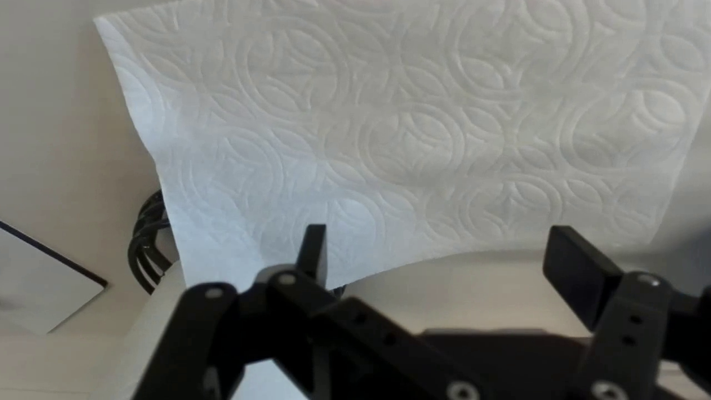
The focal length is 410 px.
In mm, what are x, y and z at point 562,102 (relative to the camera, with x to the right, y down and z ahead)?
(98, -47, 195)

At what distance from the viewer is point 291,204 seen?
0.812ft

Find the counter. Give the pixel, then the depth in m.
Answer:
[61, 110], 0.248 m

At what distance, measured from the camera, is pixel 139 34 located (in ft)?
0.666

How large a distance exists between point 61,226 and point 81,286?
7.9 cm

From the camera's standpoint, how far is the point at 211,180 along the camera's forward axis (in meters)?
0.238

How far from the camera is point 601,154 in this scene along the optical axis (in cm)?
21.0

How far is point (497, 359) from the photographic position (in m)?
0.088

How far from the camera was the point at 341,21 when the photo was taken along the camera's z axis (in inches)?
7.36

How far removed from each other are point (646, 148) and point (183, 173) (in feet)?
0.809

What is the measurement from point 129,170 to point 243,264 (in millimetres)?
101

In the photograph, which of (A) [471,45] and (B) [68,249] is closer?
(A) [471,45]

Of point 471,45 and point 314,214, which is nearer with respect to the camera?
point 471,45

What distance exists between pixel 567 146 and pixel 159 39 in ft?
0.699

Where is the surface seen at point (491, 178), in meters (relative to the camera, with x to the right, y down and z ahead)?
(0.076, -0.013, 0.232)

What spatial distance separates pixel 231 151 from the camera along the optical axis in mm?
230

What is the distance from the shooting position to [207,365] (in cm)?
8.5
